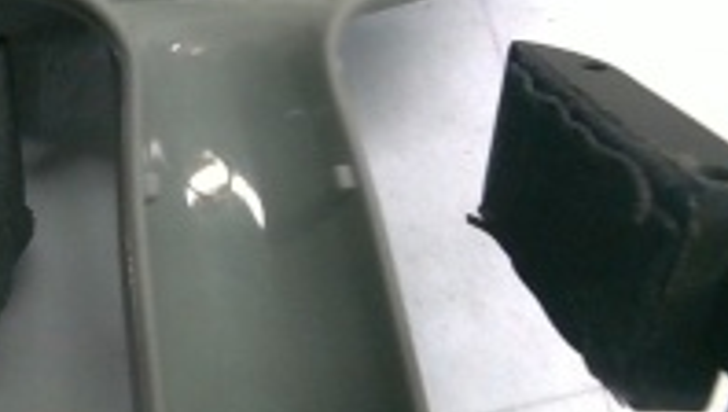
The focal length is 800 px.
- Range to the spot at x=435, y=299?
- Depth: 13.2 cm.
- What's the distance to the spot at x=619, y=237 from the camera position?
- I'd say 9.1 cm.
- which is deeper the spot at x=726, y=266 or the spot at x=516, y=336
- Probably the spot at x=516, y=336.
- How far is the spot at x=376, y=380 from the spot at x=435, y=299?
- Around 4.3 cm, point to point.
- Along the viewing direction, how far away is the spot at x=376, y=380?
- Around 9.0 cm.
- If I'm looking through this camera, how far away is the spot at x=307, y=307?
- That's 9.0 cm.
